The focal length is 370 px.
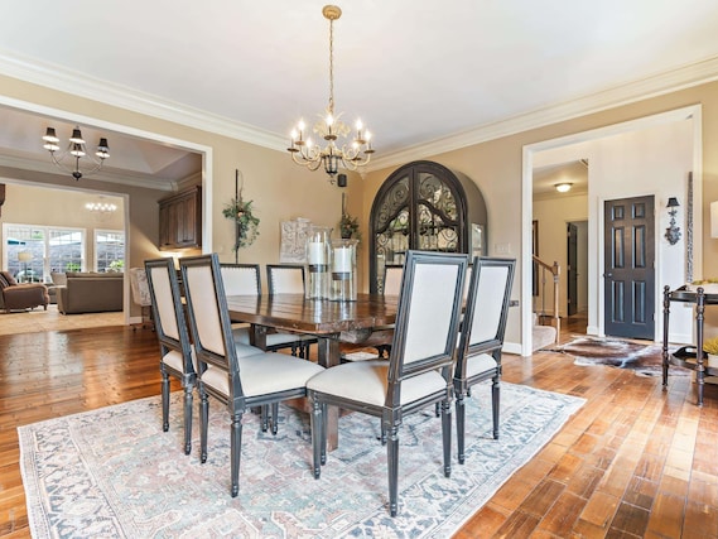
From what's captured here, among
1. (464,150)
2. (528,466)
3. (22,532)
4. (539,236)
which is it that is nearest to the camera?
(22,532)

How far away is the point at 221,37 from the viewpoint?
2689 mm

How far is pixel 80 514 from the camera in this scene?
1.47 meters

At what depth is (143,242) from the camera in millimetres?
6722

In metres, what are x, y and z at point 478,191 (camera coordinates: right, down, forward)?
(1.44, -0.94, 4.46)

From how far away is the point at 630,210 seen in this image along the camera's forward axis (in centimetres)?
525

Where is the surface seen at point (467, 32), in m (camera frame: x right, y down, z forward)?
(0.77, -1.68, 2.63)

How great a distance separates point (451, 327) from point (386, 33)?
2.18 meters

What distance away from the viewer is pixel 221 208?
4303mm

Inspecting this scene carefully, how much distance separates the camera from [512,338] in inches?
167

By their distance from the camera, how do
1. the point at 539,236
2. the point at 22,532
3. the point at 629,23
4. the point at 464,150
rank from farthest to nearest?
the point at 539,236, the point at 464,150, the point at 629,23, the point at 22,532

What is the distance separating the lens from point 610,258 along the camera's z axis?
5421 millimetres

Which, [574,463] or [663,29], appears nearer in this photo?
[574,463]

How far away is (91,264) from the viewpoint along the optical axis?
11.1 metres

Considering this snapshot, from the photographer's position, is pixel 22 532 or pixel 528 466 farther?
pixel 528 466

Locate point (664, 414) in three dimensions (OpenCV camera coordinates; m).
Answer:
(2.03, 0.97, 2.46)

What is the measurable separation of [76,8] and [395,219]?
349cm

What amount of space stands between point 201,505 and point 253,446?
1.69 feet

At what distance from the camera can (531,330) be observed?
4.29 m

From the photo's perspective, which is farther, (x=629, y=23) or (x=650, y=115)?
(x=650, y=115)

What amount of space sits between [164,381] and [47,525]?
2.91 ft

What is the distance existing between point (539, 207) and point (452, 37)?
19.7ft

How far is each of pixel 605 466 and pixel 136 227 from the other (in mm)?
7280
